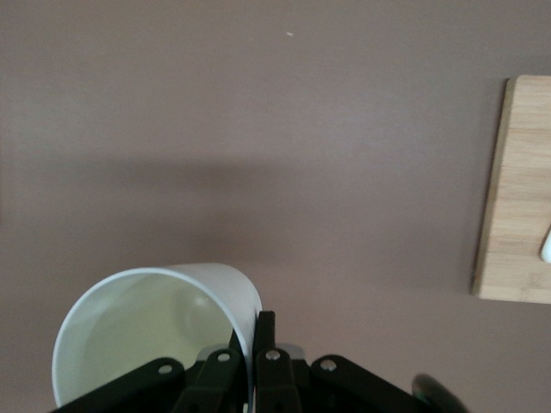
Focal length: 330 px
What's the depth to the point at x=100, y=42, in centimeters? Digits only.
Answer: 34.4
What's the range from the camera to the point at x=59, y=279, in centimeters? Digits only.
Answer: 39.1
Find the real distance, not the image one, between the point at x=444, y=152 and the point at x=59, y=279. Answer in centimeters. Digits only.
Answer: 46.1
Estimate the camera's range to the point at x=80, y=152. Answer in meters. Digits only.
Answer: 0.365
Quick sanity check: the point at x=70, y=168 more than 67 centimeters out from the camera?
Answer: no
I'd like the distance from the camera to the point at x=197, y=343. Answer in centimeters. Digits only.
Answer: 21.1
